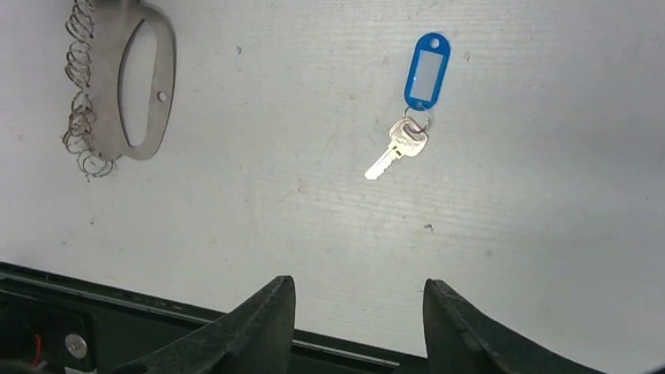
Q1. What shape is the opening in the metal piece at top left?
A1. A long, rounded slot

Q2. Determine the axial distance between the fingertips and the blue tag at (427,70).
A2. 18.5 centimetres more.

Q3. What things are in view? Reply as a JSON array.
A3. ["key", "blue key tag", "metal handle-shaped piece with wire rings", "black gripper fingers", "pale work surface"]

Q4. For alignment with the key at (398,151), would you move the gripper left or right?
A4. The key at (398,151)? right.

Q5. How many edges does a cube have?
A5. 12 edges

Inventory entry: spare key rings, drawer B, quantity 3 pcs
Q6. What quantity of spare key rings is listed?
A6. 3 pcs

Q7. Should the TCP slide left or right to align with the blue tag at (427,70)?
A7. Easy: right.

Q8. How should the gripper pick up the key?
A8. Grip the key gently by its wide, flat head and let the attached tag hang freely.

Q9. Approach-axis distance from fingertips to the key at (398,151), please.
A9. 16.1 centimetres from the fingertips.

